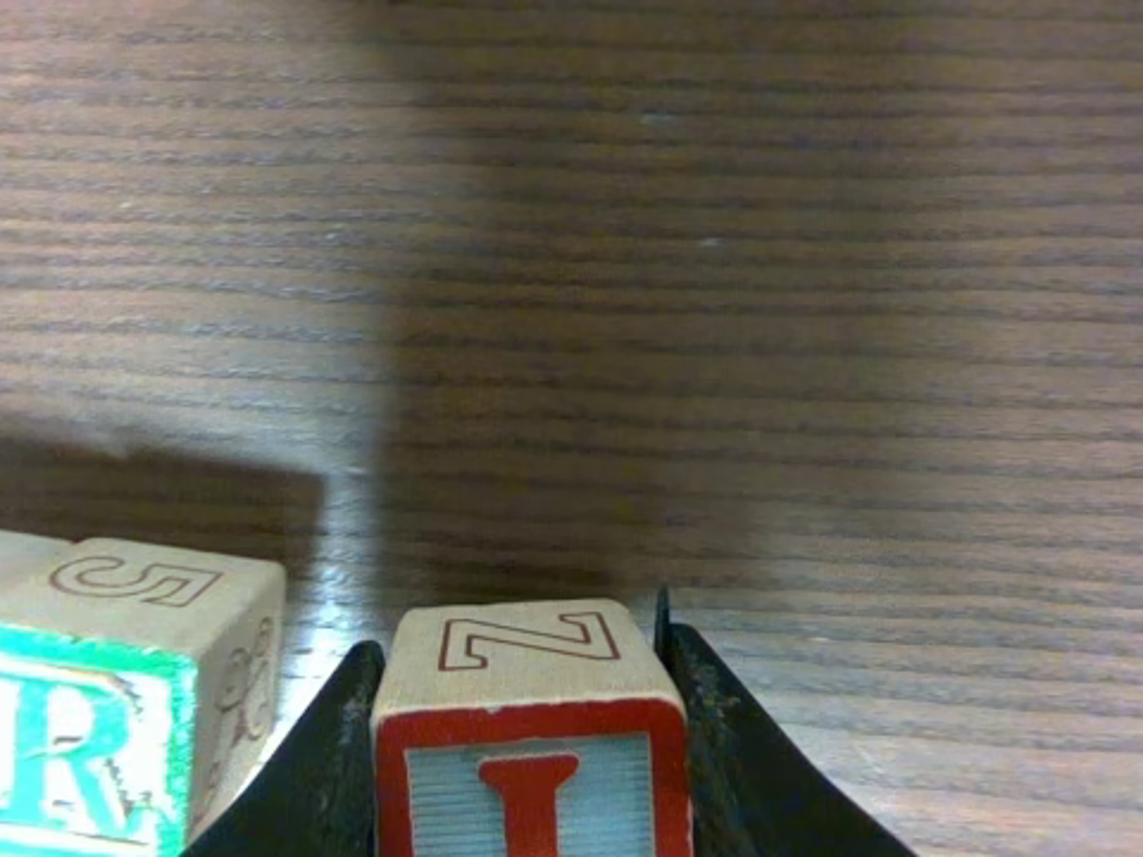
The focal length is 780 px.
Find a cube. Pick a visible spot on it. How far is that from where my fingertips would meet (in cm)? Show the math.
Where the fingertips would meet: pixel (505, 708), depth ≈ 9.5 cm
Cube: pixel (527, 712), depth ≈ 7.2 cm
Ahead = object depth − fingertip depth = 7.2 − 9.5 = -2.3 cm
Right of the fingertips ≈ 0.2 cm
Down from the fingertips ≈ -0.8 cm
Distance = √(ahead² + right² + down²) = √((-2.3)² + 0.2² + (-0.8)²) = 2.4 cm
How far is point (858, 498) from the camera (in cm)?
10.8
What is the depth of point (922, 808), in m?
0.114
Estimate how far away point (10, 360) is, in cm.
11.0
